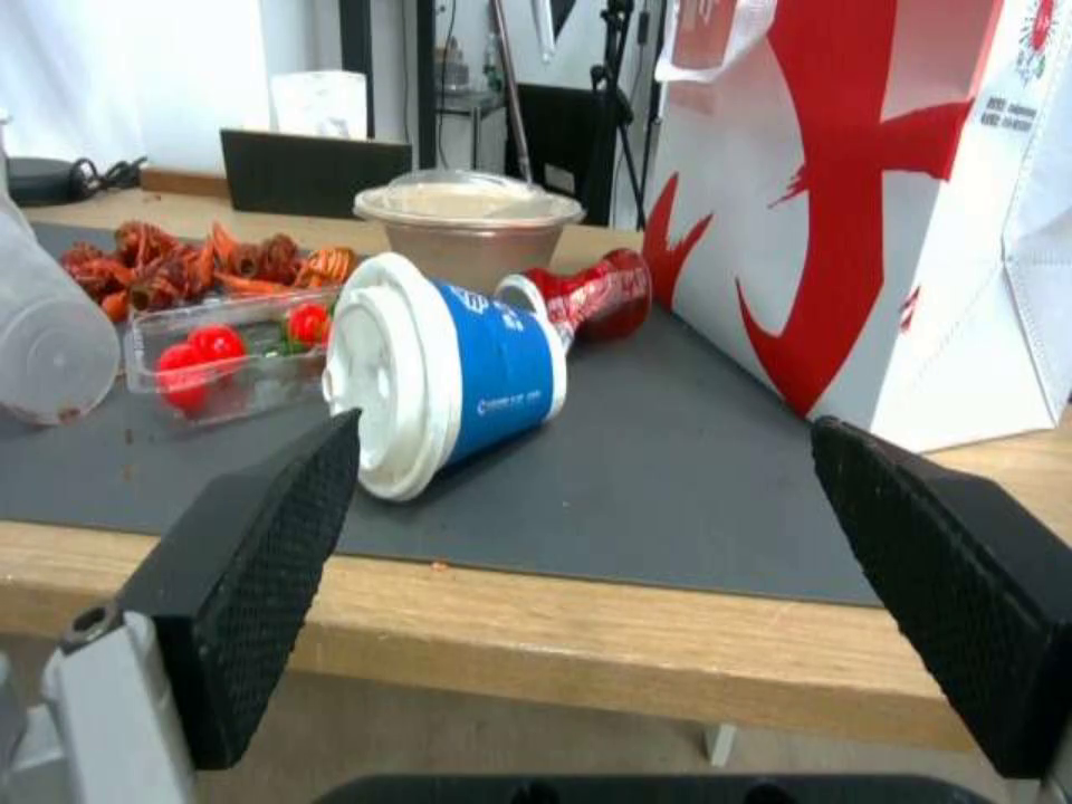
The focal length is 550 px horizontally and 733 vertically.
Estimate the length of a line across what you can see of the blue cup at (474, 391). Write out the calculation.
Actual size ≈ 13.6 cm
Edge pixels: (325, 364), (562, 408)
Size in the image = √((562 - 325)² + (408 - 364)²) = 241 px
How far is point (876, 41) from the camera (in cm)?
30.7
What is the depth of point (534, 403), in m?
0.31
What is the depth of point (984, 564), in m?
0.08
